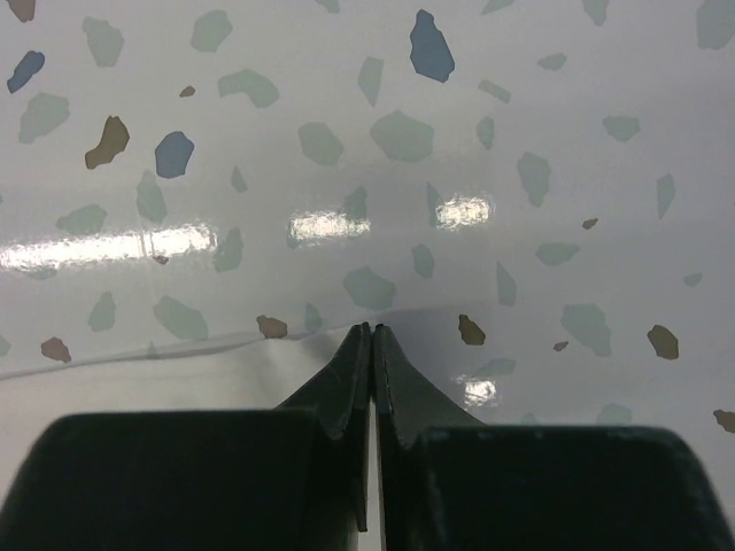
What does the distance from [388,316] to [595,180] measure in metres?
0.08

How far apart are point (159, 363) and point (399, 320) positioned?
8.6 centimetres

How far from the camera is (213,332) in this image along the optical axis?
15.7 cm

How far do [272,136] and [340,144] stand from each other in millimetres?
22

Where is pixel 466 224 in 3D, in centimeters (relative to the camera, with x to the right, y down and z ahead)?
(3.0, -1.9, 14.9)

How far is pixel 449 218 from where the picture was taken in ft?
0.49

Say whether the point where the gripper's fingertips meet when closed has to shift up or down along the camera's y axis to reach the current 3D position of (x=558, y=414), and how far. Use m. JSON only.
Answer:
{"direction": "down", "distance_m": 0.028}

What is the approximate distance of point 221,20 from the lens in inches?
5.56

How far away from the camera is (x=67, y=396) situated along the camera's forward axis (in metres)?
0.16

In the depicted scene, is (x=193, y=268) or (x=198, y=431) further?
(x=193, y=268)

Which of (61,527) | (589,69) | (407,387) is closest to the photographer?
(61,527)

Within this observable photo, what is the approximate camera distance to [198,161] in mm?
148

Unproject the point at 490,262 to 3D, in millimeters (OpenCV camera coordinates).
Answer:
(38, -7, 150)

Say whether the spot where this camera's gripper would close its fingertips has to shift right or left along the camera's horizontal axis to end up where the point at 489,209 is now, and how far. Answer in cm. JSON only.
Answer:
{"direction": "right", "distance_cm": 3.8}

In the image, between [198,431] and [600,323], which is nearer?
[198,431]

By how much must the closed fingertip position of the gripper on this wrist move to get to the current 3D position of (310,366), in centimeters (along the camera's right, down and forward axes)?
(-2.2, 1.1, 0.8)

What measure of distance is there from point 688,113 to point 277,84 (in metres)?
0.13

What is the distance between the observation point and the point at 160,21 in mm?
142

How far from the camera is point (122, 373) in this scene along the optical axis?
0.16m

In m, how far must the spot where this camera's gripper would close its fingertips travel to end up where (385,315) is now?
0.009

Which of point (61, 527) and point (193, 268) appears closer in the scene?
point (61, 527)

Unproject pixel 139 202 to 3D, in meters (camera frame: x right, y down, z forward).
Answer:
(-0.080, -0.027, 0.151)

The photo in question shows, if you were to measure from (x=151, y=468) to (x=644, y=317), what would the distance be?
160 millimetres

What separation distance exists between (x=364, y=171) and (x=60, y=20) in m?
0.11

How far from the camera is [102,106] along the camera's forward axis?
0.479ft

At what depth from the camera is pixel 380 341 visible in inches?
4.97

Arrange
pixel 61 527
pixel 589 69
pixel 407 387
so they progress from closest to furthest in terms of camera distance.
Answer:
pixel 61 527 < pixel 407 387 < pixel 589 69
